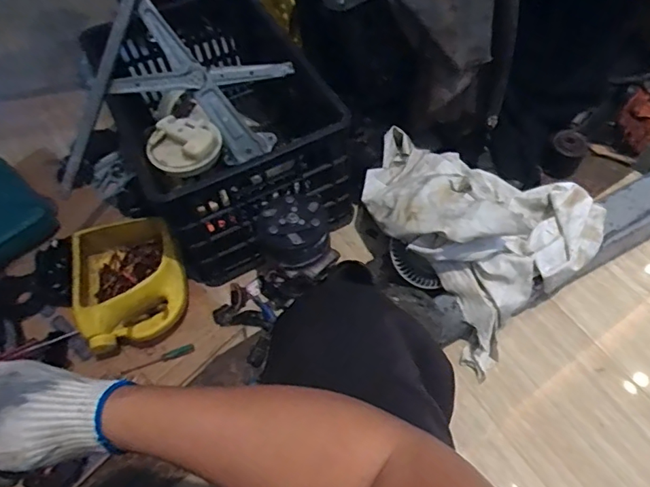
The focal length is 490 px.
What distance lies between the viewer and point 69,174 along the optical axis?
0.944 metres

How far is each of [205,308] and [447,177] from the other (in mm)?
500

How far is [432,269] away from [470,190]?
160mm

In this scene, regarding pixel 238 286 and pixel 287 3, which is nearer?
pixel 238 286

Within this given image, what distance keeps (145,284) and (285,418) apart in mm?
590

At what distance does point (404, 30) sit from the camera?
2.712 feet

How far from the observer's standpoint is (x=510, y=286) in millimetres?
790

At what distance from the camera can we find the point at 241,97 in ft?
4.217

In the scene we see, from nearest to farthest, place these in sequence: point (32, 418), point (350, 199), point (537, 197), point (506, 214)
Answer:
point (32, 418), point (506, 214), point (537, 197), point (350, 199)

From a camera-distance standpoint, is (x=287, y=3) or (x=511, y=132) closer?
(x=511, y=132)

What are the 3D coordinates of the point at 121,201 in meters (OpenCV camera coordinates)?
(-0.419, -0.089, 1.078)

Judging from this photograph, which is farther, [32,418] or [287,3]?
[287,3]

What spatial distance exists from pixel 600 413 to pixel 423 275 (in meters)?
0.373

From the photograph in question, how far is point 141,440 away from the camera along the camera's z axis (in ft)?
1.175

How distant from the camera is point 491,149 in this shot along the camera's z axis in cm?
108.2

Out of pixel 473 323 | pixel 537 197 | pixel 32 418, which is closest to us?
pixel 32 418

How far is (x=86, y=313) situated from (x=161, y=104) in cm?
50.4

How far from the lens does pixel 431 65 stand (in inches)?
34.12

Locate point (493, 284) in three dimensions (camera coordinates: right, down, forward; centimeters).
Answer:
(28.2, 6.8, 79.7)

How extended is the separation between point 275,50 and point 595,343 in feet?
2.838

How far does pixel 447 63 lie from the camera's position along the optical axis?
83.5cm

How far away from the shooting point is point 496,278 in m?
0.799

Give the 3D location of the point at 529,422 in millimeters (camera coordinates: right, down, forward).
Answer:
(342, 298, 796)
